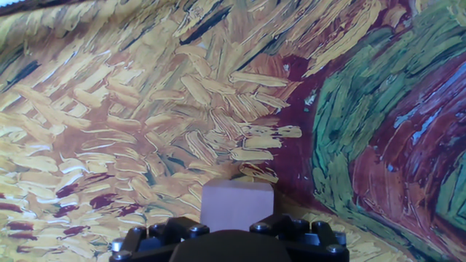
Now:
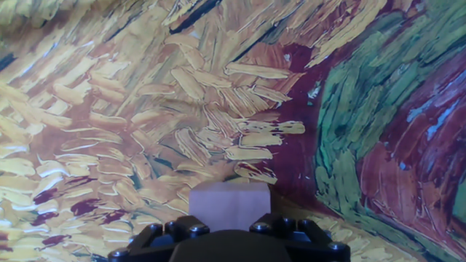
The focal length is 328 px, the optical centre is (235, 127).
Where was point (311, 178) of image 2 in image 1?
[309, 178]
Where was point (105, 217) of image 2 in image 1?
[121, 210]
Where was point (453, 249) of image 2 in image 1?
[437, 244]
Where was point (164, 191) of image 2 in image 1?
[177, 186]
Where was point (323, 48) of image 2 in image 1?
[319, 59]
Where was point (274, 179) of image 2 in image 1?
[276, 178]
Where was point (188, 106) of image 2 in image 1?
[197, 111]
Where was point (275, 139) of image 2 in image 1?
[275, 142]
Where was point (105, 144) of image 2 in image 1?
[122, 144]
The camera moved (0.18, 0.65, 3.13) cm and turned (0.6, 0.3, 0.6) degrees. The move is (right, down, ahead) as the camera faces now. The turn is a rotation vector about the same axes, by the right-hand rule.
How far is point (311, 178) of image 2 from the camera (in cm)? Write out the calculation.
In image 1: (309, 178)
Lens distortion: small
Corrected for the turn = (309, 178) rotated by (-0.6, -0.3, -0.6) degrees = (308, 181)
Disparity in x = 308 - 311 = -3 px, too small to triangulate
Estimated depth: about 29.2 cm
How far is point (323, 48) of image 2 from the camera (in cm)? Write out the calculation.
In image 1: (319, 59)
Lens distortion: small
Corrected for the turn = (319, 59) rotated by (-0.6, -0.3, -0.6) degrees = (316, 62)
Disparity in y = 62 - 48 = 14 px
Pixels from centre = 62 - 127 = -65 px
Depth = (focal length * move down - pixels from centre * move ahead) / disparity = (328 * 0.65 - (-65) * 3.13) / 14 = (213.2 - (-203.45)) / 14 = 416.65 / 14 = 29.8 cm
